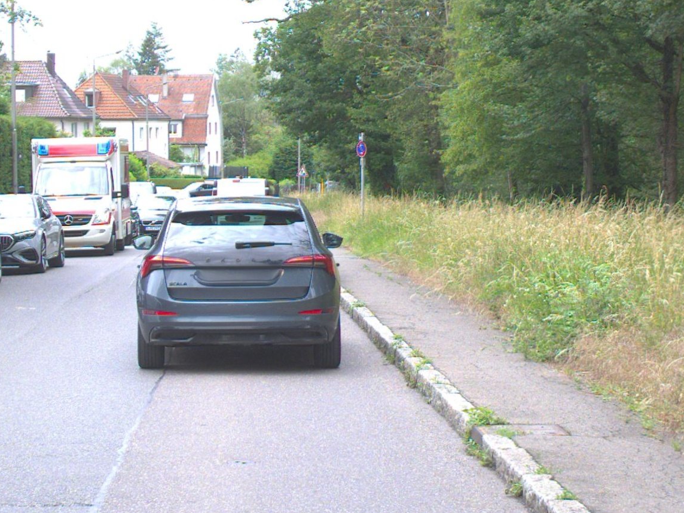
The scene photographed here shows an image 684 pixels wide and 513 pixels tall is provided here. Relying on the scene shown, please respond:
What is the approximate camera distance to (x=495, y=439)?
38.5ft

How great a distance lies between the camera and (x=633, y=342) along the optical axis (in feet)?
49.0

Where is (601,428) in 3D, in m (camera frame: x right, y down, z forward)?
(1.54, 1.01, 12.24)

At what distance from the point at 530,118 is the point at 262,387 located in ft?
97.7

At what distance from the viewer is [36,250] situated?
37724 mm

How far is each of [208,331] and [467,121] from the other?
127 ft

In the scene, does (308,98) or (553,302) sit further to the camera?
(308,98)

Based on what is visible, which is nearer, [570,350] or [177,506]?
[177,506]

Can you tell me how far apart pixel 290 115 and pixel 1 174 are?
17.3m

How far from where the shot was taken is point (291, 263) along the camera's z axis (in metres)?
15.6

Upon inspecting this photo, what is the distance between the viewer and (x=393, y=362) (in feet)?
60.3

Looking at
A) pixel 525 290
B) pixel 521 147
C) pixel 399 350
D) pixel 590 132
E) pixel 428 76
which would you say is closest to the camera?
pixel 399 350

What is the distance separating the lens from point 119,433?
12.8 metres

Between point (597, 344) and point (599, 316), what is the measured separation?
3.55 feet

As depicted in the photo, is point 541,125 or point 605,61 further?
point 541,125

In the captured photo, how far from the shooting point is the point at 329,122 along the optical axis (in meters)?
78.2

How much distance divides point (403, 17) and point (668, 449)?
1756 inches

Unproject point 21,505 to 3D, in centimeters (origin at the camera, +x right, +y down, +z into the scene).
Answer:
(-157, 121, 1000)

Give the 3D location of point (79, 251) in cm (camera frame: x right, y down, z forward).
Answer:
(-532, -11, 4137)

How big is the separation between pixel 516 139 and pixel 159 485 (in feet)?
126

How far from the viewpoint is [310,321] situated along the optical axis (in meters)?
16.1

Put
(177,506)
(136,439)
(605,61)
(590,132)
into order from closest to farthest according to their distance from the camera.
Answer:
(177,506) → (136,439) → (605,61) → (590,132)

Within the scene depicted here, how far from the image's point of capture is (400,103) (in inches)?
2660
